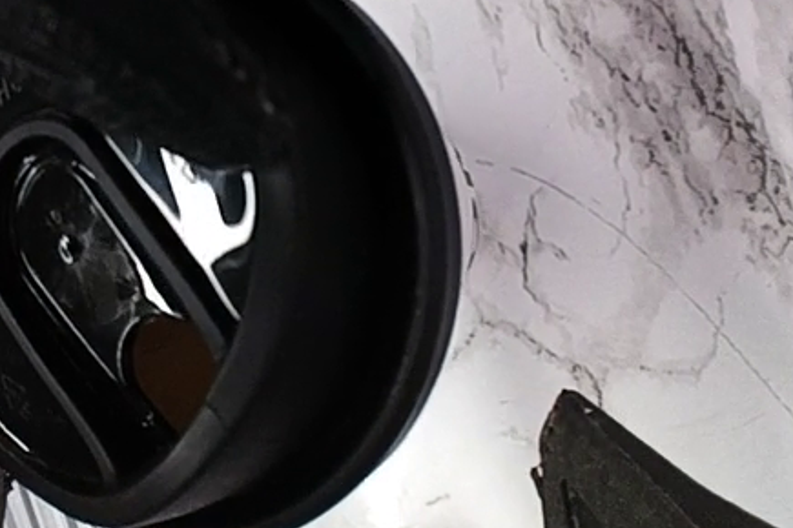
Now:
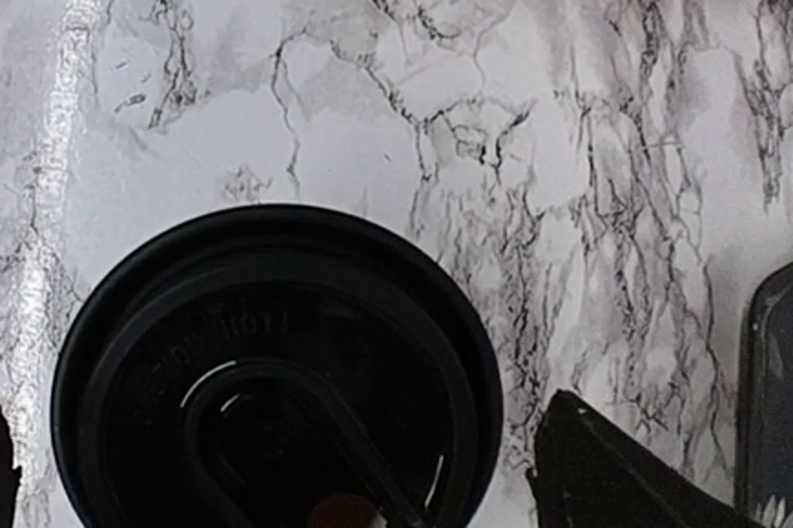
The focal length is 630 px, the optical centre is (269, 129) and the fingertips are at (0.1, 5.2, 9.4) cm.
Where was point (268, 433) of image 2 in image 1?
[57, 222]
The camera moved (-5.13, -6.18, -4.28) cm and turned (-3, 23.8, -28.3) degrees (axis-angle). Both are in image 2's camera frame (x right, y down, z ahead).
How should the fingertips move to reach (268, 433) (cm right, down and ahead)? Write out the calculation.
Same point in image 1: (57, 222)
Lens distortion: large, but it has little effect on this depth
Corrected for the turn = (57, 222) rotated by (3, -23.8, 28.3) degrees = (-312, -9)
Disparity in x = -312 - 268 = -580 px
Pixels from centre = -312 - 269 = -581 px
Depth = (focal length * move right - pixels from centre * move ahead) / disparity = (630 * (-5.13) - (-581) * (-4.28)) / (-580) = (-3231.9 - 2486.68) / (-580) = -5718.58 / (-580) = 9.9 cm
Right of the camera ~ 0.0 cm
Down from the camera ~ 5.2 cm
Offset = (right, down, depth) - fingertips = (0.0, 5.2, 9.9) - (0.1, 5.2, 9.4) = (-0.1, 0.0, 0.5) cm
Is that point where the fingertips would close? yes
